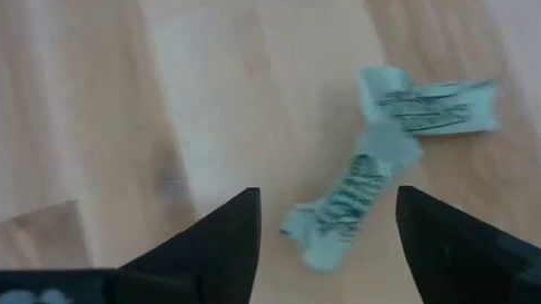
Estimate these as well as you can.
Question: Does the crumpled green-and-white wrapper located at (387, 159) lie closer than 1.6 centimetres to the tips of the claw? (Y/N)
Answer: N

